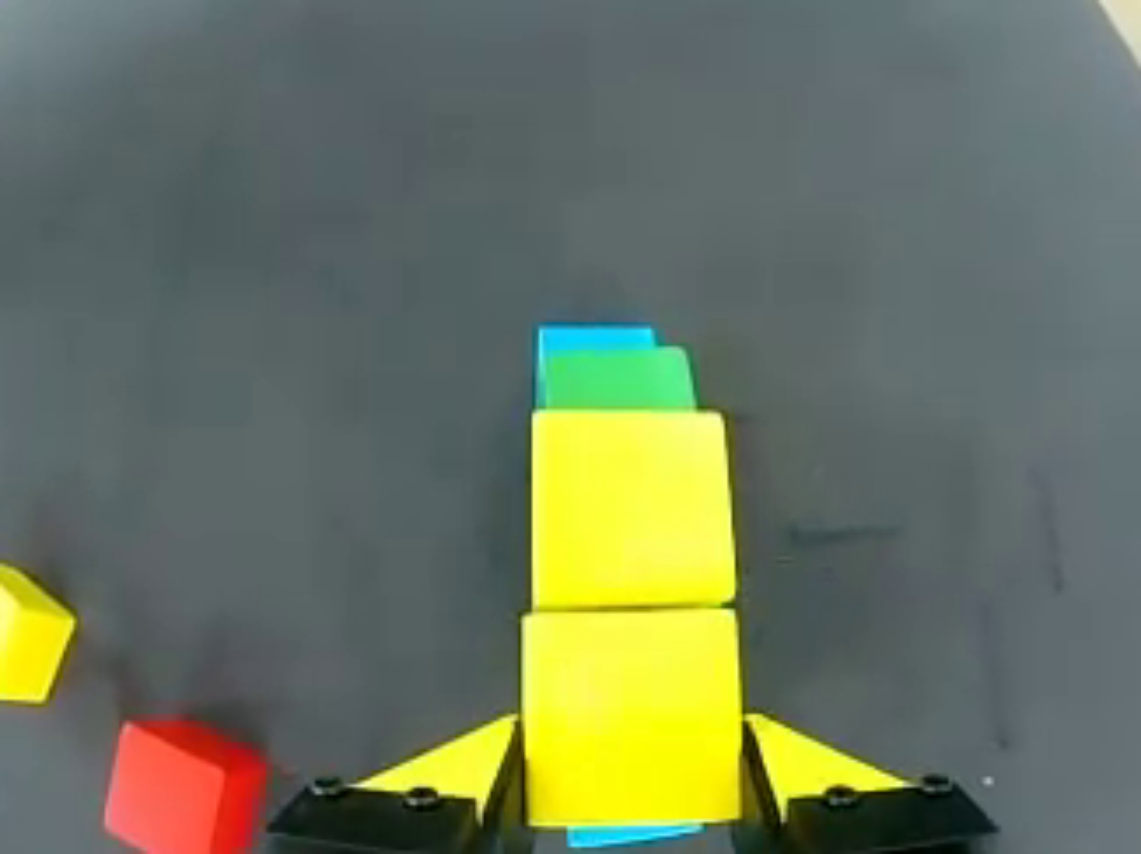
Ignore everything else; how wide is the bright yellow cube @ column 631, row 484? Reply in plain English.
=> The physical width of the bright yellow cube @ column 631, row 484 comes out to 2.9 centimeters.
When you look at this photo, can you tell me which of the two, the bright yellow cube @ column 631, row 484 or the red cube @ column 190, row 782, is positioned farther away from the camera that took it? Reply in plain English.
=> Of the bright yellow cube @ column 631, row 484 and the red cube @ column 190, row 782, the one sitting further away is the red cube.
